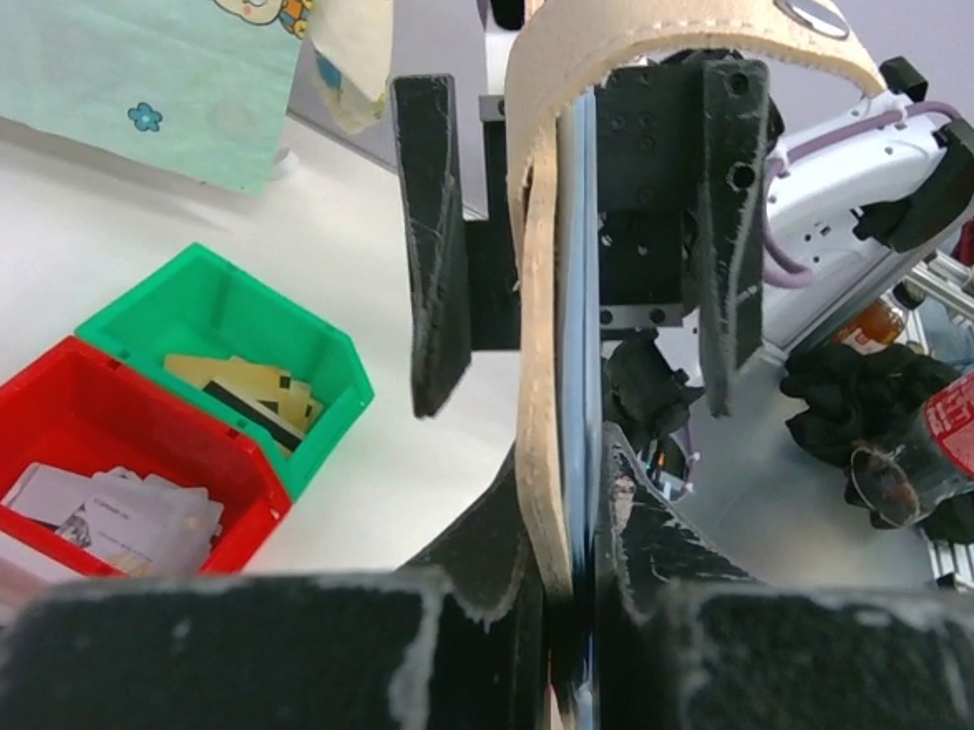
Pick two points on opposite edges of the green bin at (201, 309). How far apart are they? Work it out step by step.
True span ≈ 18.1 cm
Opposite edges: (142, 282), (343, 434)
Span in pixels = √((343 - 142)² + (434 - 282)²) = 252 px
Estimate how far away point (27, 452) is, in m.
0.473
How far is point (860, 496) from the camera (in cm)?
86.1
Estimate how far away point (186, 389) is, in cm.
48.2
